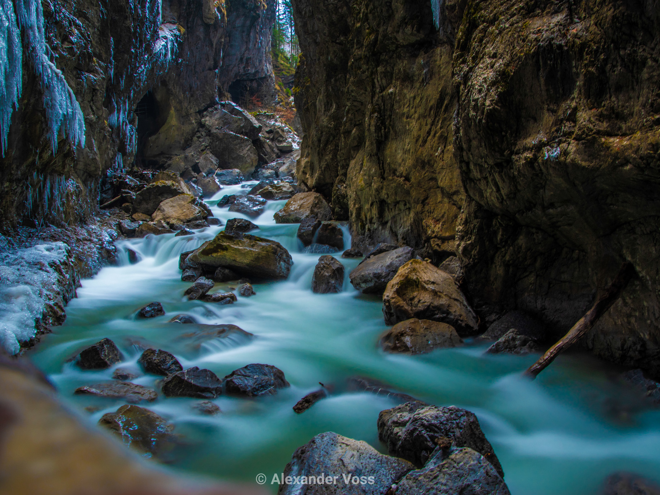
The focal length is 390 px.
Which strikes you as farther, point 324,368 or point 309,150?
point 309,150

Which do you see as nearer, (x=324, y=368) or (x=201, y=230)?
(x=324, y=368)

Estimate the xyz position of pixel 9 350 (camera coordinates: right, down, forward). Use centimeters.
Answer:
(-326, 105, 386)

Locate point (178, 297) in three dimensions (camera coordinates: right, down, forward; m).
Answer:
(-2.71, 0.90, 6.91)

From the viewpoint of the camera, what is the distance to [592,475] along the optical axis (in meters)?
2.63

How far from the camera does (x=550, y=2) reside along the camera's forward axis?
11.4ft

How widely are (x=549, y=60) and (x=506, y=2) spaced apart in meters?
1.01

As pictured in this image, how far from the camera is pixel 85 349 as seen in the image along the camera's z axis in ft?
13.5

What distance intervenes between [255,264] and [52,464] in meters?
7.48

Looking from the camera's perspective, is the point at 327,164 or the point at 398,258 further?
the point at 327,164

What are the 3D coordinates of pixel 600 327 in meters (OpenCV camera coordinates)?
(2.62, 0.77, 3.90)

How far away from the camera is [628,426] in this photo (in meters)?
3.13

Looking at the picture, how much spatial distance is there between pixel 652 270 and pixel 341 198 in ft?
26.2

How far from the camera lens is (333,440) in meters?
2.29

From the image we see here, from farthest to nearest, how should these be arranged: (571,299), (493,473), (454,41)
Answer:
(454,41), (571,299), (493,473)

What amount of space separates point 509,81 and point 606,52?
80 centimetres

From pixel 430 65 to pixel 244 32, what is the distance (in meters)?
23.2

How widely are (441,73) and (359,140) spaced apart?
3535 millimetres

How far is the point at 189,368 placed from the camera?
3776 mm

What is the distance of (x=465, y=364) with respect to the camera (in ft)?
14.0

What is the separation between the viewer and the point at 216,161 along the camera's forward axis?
2169cm

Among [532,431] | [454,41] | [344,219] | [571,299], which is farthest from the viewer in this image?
[344,219]

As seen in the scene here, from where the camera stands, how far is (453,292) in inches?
200
